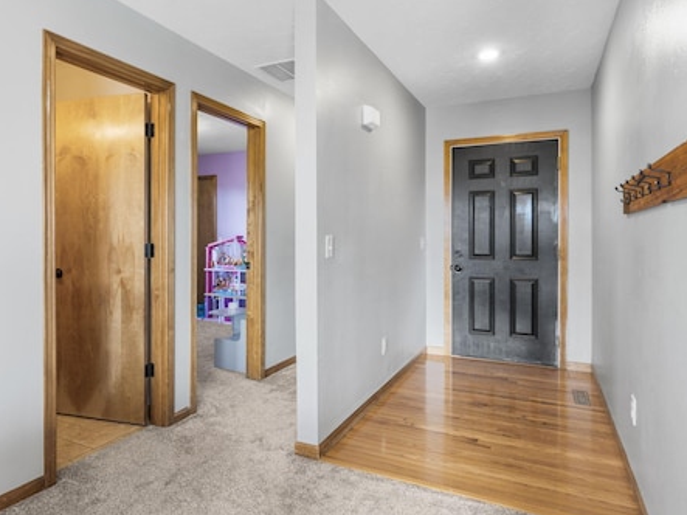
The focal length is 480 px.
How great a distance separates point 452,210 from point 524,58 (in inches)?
63.4

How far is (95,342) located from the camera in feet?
9.90

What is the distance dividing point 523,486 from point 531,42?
102 inches

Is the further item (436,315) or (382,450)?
(436,315)

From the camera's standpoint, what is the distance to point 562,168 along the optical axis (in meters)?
4.35

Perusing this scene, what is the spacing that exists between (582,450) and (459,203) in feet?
8.15

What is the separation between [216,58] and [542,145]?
2892mm

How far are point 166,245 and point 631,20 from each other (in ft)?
8.64

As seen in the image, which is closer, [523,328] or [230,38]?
[230,38]

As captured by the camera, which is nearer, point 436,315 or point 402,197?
point 402,197

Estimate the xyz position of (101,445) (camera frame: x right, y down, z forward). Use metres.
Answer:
(-1.35, 1.05, 2.63)

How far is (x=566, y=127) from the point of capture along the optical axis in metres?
4.32

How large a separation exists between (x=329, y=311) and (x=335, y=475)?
82 centimetres

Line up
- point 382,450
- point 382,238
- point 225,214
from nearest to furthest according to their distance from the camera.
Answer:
1. point 382,450
2. point 382,238
3. point 225,214

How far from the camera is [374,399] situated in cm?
341

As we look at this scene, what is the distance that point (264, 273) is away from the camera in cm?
390

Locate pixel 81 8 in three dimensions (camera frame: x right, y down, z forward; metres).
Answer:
(-1.28, -1.22, 2.23)

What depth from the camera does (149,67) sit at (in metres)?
2.67

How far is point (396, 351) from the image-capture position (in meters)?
3.92

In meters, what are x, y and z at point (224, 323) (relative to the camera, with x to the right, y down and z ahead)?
(-1.68, 0.91, 6.67)

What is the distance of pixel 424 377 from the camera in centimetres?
406

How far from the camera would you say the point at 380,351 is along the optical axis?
3540 millimetres

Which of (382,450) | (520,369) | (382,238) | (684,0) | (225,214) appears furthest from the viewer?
(225,214)
